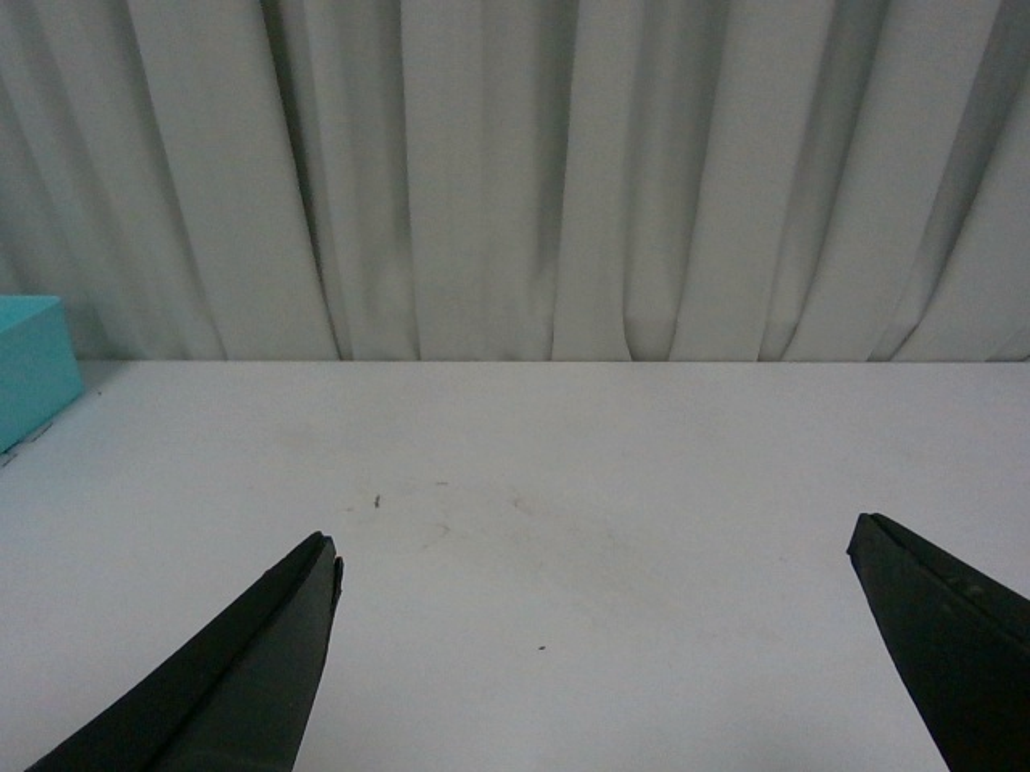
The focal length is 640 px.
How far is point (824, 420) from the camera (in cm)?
62.0
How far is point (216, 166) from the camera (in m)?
0.559
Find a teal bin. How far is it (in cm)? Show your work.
Location: (41, 378)
Endpoints: (41, 296), (41, 425)
Apparent size = 425 − 296 = 129 px
Actual size ≈ 12.1 cm
Distance from the camera = focal length × actual size ÷ apparent size = 640 × 12.1 ÷ 129 = 60.0 cm
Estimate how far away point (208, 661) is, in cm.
7.2
